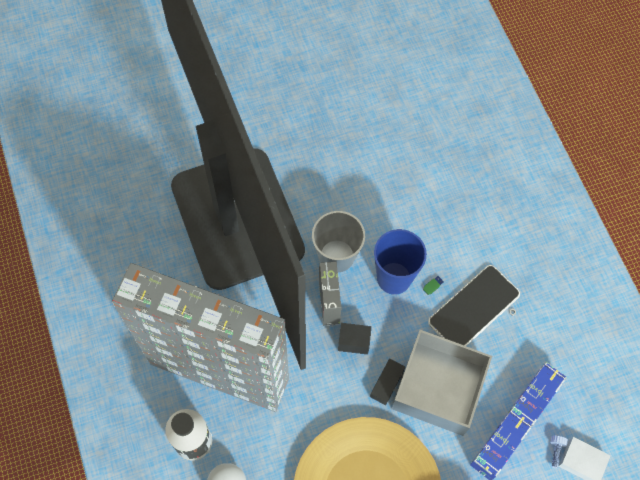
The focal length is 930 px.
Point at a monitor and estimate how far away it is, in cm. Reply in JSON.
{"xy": [237, 183], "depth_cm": 125.4}
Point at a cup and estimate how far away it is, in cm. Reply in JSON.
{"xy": [398, 260], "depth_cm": 148.0}
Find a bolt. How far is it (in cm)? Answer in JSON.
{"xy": [558, 445], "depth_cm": 136.9}
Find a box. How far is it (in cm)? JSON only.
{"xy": [205, 336], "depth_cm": 112.8}
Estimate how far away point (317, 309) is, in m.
1.46
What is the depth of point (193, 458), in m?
1.35
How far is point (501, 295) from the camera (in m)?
1.47
